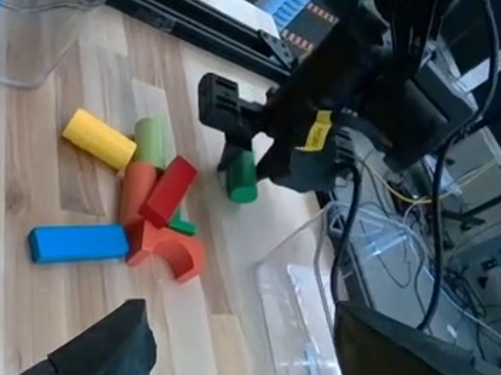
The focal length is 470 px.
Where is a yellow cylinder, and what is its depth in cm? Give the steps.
Position in the image: (89, 133)
Opposite edges: (70, 121), (129, 159)
Size in the image = sqrt((129 - 70)^2 + (159 - 121)^2) = 70 px
Physical size ≈ 5.8 cm
Depth = focal length * physical size / size in the image = 470 * 5.8 / 70 = 38.9 cm
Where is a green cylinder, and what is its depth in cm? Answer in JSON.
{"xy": [149, 126], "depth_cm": 44.8}
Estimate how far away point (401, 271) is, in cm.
65.6
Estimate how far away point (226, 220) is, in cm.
49.3
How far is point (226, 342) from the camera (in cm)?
41.9
